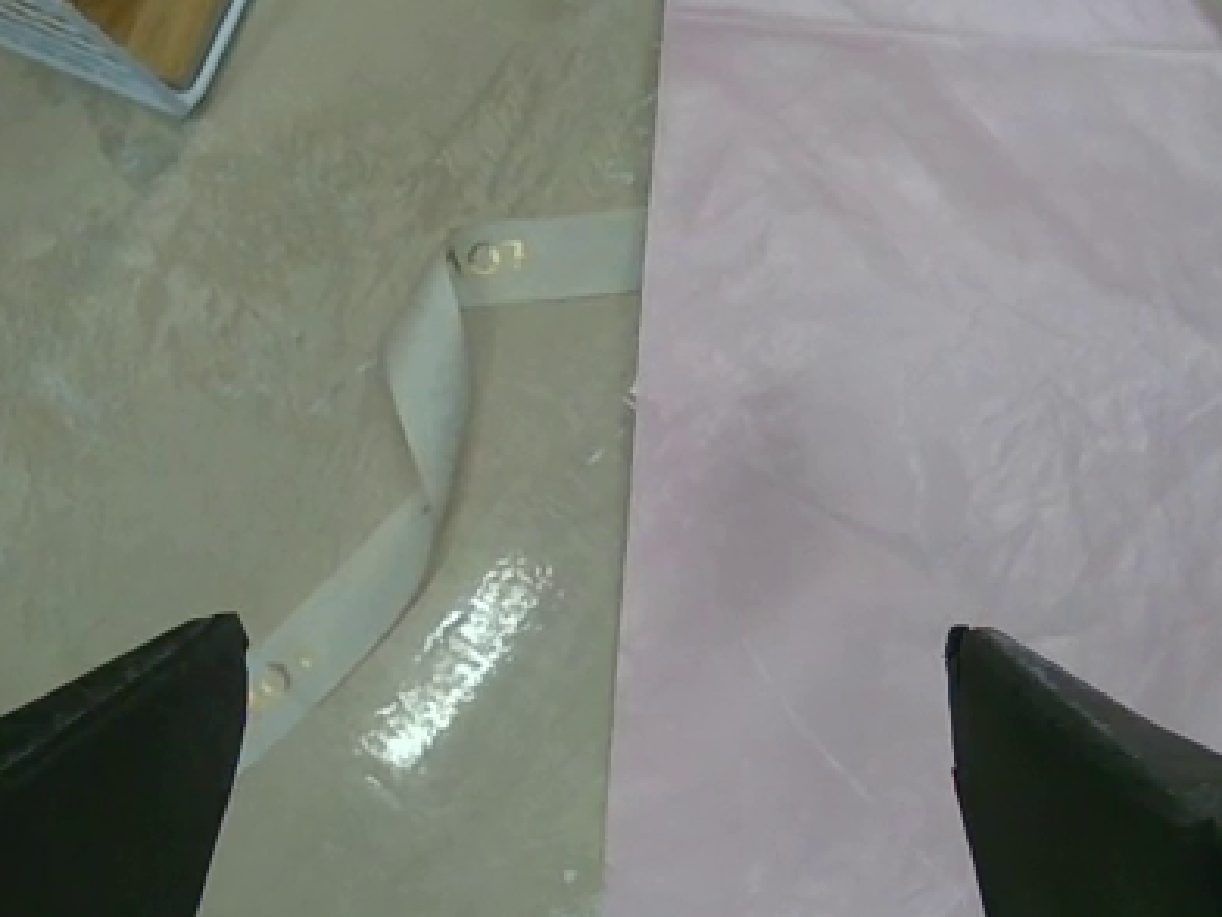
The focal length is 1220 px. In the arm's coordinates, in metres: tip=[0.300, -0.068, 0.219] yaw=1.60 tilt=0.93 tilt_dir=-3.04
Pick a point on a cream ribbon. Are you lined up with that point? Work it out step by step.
Cream ribbon: at (422, 425)
Going straight down, the gripper lands at: (696, 596)
Error right in the image ≈ -0.076 m
Error up in the image ≈ 0.048 m
Image right, in the arm's axes = (cos(yaw), sin(yaw)) = (cos(1.60), sin(1.60)) = (-0.029, 1.000)
Image up, in the arm's axes = (-sin(yaw), cos(yaw)) = (-1.000, -0.029)
Move = error right × image right + error up × image up = -0.076 × (-0.029, 1.000) + 0.048 × (-1.000, -0.029) = (-0.046, -0.077) m
Goal = tip + move = (0.300, -0.068) + (-0.046, -0.077) = (0.254, -0.145) m
Length of the move = √((-0.046)² + (-0.077)²) = 0.090 m
Lined up (within 0.02 m)? 0.090 ≥ 0.02, so no
